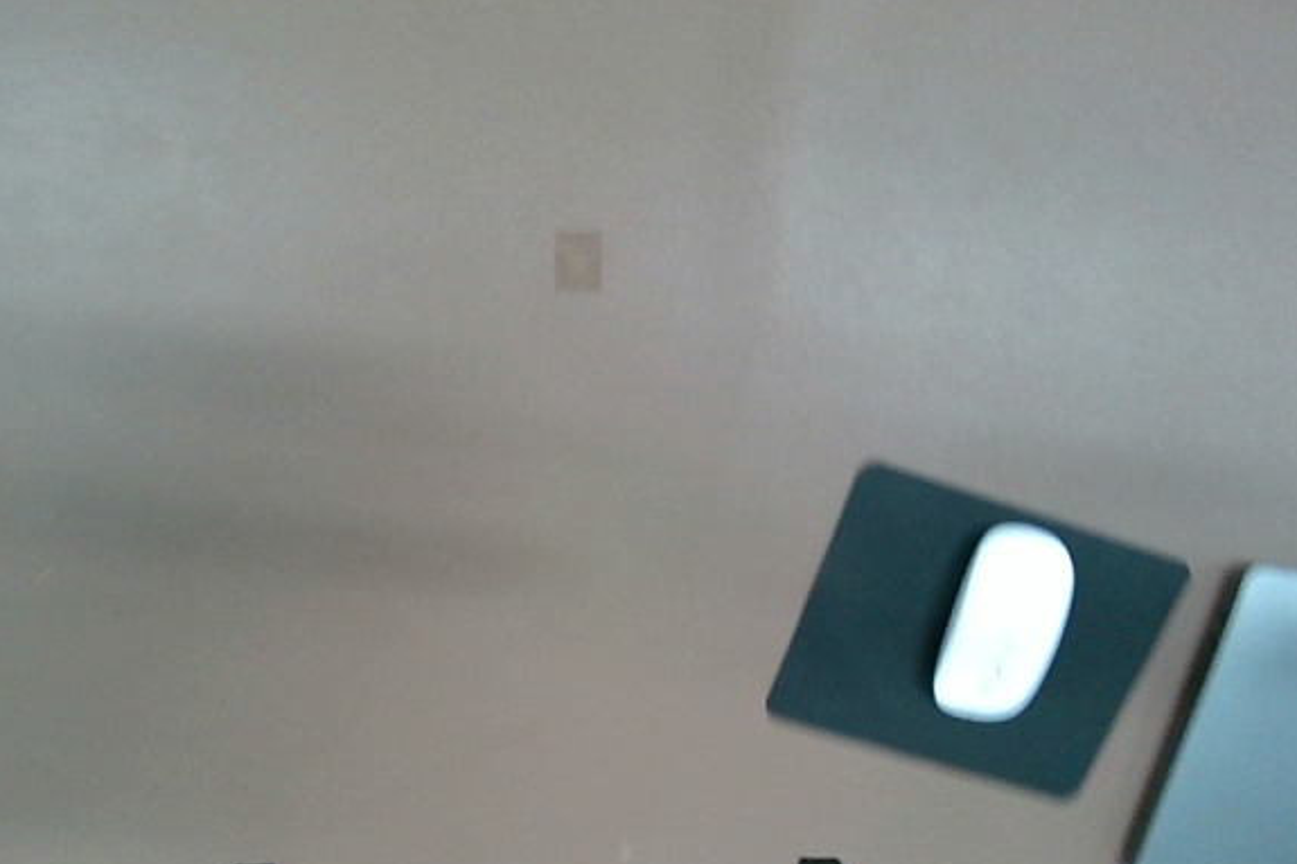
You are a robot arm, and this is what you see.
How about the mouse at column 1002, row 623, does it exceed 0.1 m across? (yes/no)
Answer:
No
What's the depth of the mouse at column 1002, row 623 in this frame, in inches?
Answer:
18.9 in
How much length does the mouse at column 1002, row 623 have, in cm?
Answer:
11.7 cm
